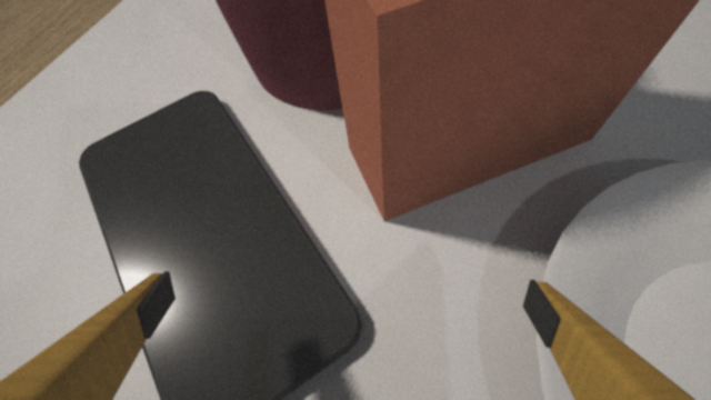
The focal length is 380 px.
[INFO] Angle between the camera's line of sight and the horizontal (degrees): 62 degrees
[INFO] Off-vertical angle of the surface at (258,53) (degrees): 5 degrees
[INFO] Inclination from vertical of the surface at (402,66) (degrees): 0 degrees
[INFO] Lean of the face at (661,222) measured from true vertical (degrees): 60 degrees
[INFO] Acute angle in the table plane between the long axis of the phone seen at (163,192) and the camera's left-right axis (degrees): 56 degrees
